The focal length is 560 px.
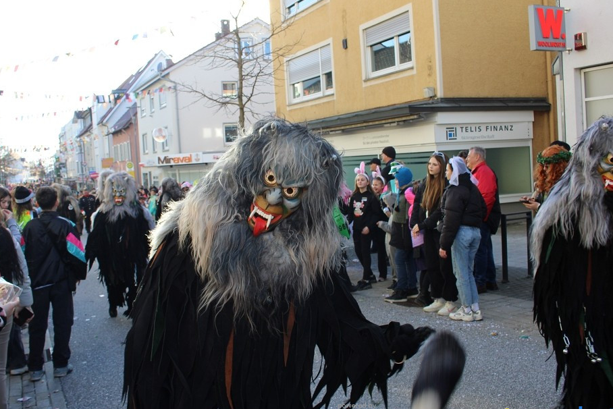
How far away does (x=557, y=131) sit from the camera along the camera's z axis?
48.6 feet

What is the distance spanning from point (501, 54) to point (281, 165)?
1354 centimetres

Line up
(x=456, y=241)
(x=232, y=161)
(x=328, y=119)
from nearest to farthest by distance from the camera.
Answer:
(x=232, y=161)
(x=456, y=241)
(x=328, y=119)

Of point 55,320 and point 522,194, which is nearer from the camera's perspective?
point 55,320

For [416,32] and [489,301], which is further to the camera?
[416,32]

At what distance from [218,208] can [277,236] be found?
0.26 meters

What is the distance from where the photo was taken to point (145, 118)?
3598cm

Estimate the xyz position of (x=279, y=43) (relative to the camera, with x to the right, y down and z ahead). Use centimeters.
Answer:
(-95, -557, 1933)

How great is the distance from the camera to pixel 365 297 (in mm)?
7682

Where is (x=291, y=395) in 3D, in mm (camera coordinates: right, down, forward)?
(-61, 763, 2266)

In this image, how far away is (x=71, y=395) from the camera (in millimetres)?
4682

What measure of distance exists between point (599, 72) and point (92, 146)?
2366 inches

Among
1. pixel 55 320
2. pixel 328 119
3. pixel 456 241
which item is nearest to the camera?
pixel 55 320

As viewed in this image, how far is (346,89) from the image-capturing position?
16.4m

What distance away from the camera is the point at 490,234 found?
7.64 meters

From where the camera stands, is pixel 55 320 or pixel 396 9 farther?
pixel 396 9

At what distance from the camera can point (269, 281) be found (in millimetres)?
2179

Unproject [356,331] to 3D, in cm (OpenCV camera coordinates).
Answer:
(20, 51, 229)

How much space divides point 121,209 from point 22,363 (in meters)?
2.18

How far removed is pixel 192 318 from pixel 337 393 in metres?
2.65

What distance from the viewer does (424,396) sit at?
2045 mm

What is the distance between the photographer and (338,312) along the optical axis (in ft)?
7.77

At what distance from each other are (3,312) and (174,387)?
0.91 m
